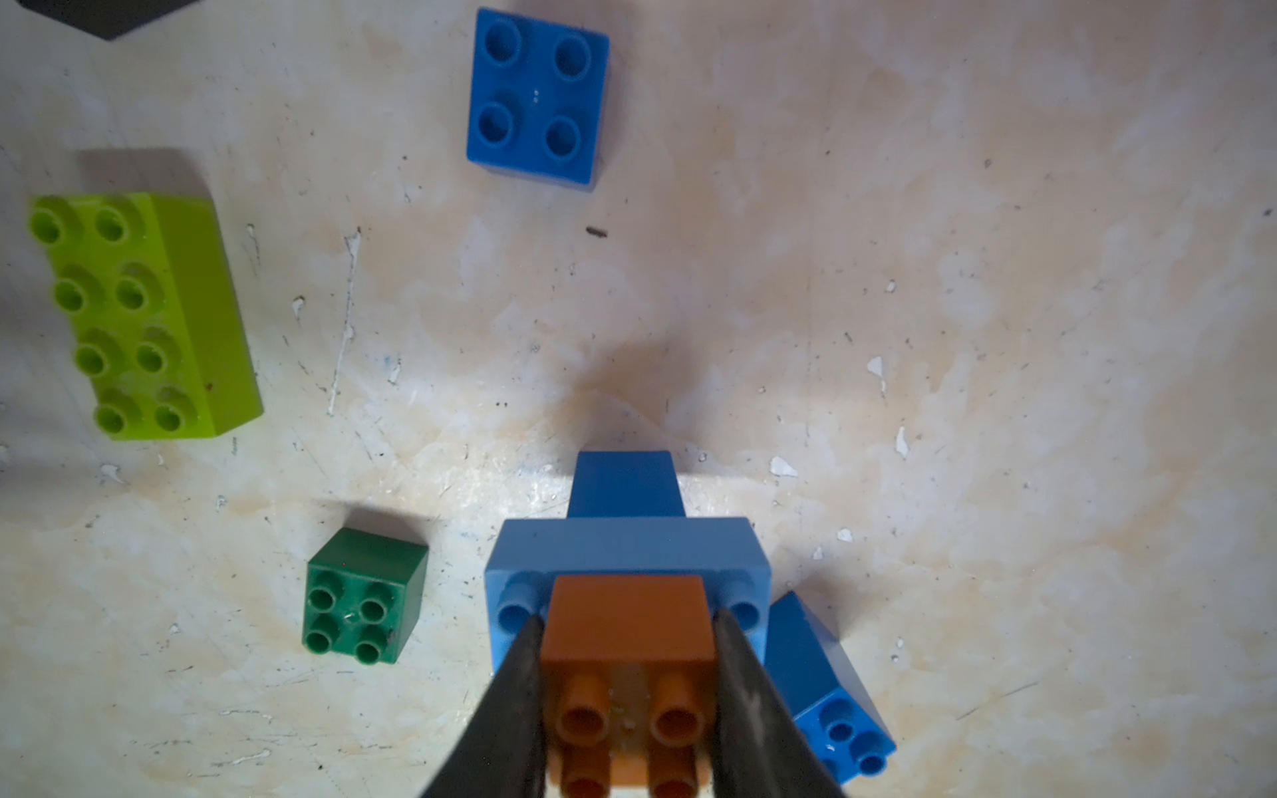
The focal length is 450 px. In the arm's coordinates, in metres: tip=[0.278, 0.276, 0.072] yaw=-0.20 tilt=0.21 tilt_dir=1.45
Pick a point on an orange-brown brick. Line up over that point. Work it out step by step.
Orange-brown brick: pixel (626, 642)
Spot straight below the gripper: (627, 639)
Error right in the image ≈ 0.001 m
Error up in the image ≈ 0.011 m
Image right, in the arm's axes = (cos(yaw), sin(yaw)) = (cos(-0.20), sin(-0.20)) = (0.980, -0.199)
Image up, in the arm's axes = (-sin(yaw), cos(yaw)) = (0.199, 0.980)
Move = error right × image right + error up × image up = 0.001 × (0.980, -0.199) + 0.011 × (0.199, 0.980) = (0.003, 0.011) m
New position = tip + move = (0.278, 0.276) + (0.003, 0.011) = (0.281, 0.287) m
Length of the move = √(0.003² + 0.011²) = 0.011 m
Already lined up (within 0.02 m)? 0.011 < 0.02, so yes
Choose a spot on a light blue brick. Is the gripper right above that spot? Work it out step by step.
Light blue brick: pixel (622, 554)
Spot straight below the gripper: (627, 639)
Error right in the image ≈ -0.001 m
Error up in the image ≈ 0.013 m
Image right, in the arm's axes = (cos(yaw), sin(yaw)) = (cos(-0.20), sin(-0.20)) = (0.980, -0.199)
Image up, in the arm's axes = (-sin(yaw), cos(yaw)) = (0.199, 0.980)
Move = error right × image right + error up × image up = -0.001 × (0.980, -0.199) + 0.013 × (0.199, 0.980) = (0.002, 0.013) m
New position = tip + move = (0.278, 0.276) + (0.002, 0.013) = (0.280, 0.289) m
Length of the move = √(0.002² + 0.013²) = 0.013 m
Lined up (within 0.02 m)? 0.013 < 0.02, so yes
